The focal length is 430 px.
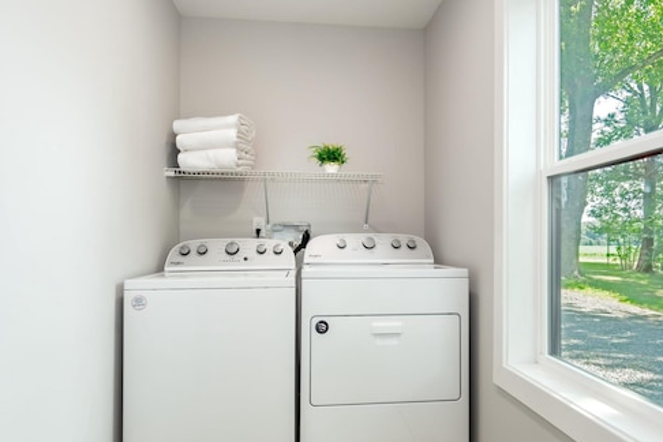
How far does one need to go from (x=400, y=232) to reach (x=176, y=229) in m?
1.29

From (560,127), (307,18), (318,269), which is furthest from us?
(307,18)

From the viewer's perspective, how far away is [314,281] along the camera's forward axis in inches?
69.2

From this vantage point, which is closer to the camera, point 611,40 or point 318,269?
point 611,40

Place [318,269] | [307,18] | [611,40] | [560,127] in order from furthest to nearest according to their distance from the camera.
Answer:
[307,18] > [318,269] > [560,127] > [611,40]

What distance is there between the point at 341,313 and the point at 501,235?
2.28 ft

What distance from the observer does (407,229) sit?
2.60 meters

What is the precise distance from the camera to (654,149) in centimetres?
101

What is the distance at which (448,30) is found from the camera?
2231 mm

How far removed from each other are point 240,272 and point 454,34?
5.01 feet

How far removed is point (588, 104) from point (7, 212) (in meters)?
1.64

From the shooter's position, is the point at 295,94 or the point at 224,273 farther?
the point at 295,94

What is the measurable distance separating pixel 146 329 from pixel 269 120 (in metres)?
1.39

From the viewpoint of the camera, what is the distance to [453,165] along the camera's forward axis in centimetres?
211

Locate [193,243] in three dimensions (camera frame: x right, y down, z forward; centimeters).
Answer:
(-69, 12, 221)

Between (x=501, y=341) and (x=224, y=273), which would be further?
(x=224, y=273)

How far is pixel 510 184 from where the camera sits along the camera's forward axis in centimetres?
154

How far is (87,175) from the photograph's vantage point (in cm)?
149

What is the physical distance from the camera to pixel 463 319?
178 cm

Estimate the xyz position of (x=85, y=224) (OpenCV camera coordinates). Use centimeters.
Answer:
(-79, 1, 146)

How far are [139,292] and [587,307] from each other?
1577 mm

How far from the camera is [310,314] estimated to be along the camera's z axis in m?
1.76

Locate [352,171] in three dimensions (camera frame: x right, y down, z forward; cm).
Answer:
(13, -29, 259)
